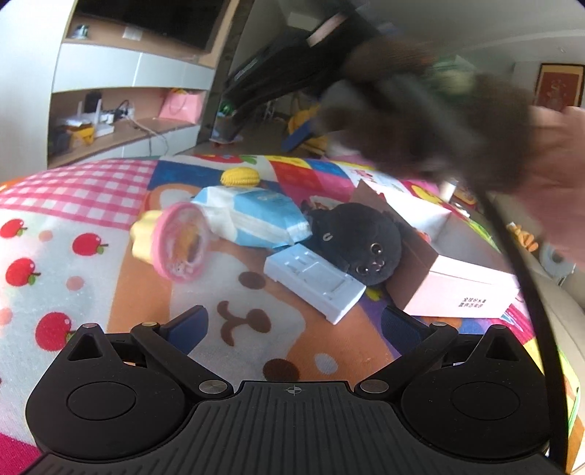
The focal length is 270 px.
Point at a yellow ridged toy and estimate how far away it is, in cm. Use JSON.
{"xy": [240, 176], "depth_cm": 36.1}
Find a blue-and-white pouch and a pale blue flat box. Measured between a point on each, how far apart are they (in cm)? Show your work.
Blue-and-white pouch: pixel (252, 216), depth ≈ 22.4 cm
Pale blue flat box: pixel (314, 281), depth ≈ 21.6 cm
Gap in the image plane ≈ 7.3 cm
Depth gap = 22.4 − 21.6 = 0.8 cm
Total distance = √(gap in the image plane² + depth gap²) = √(7.3² + 0.8²) = 7.3 cm
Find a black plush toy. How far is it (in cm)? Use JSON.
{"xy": [358, 245], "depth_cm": 22.7}
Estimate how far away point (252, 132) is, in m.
3.517
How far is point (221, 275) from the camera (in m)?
0.213
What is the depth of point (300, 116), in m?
1.968
